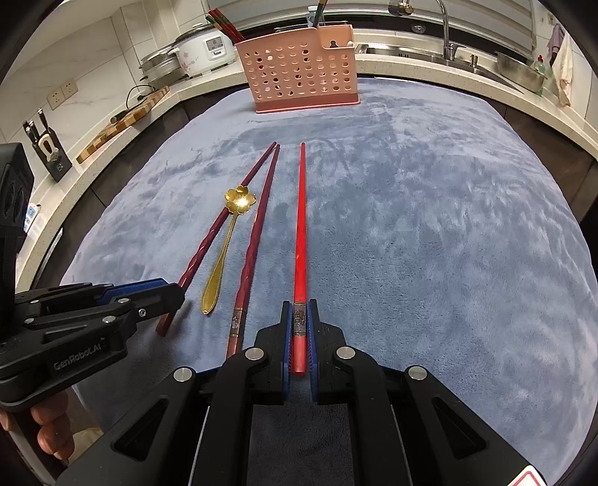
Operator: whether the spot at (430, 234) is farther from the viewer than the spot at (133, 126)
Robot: no
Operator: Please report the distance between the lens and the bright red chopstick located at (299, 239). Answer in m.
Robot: roughly 0.164 metres
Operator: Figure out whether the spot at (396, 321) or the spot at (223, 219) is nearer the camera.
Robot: the spot at (396, 321)
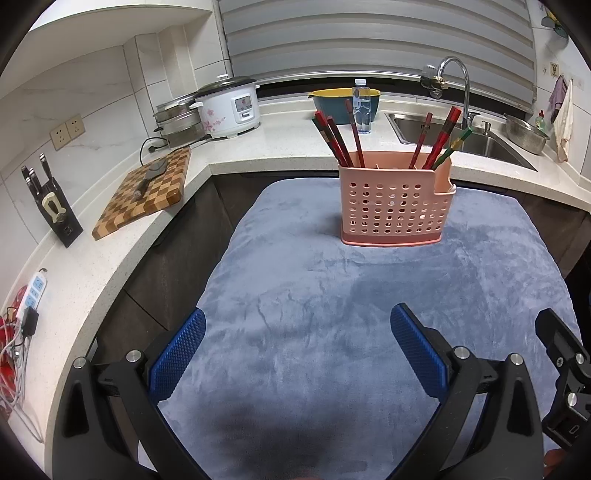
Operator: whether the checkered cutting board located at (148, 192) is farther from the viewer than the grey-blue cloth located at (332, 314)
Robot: yes
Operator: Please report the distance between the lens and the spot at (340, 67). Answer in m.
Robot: roughly 0.824 metres
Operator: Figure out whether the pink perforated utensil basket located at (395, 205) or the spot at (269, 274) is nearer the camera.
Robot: the pink perforated utensil basket located at (395, 205)
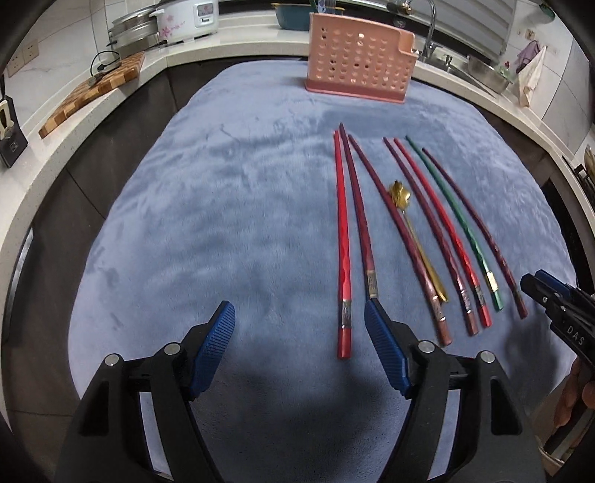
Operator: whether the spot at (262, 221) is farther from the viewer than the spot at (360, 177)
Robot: no
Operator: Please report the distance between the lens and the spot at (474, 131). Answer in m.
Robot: roughly 0.311 metres
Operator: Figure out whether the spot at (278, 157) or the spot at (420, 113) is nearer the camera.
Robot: the spot at (278, 157)
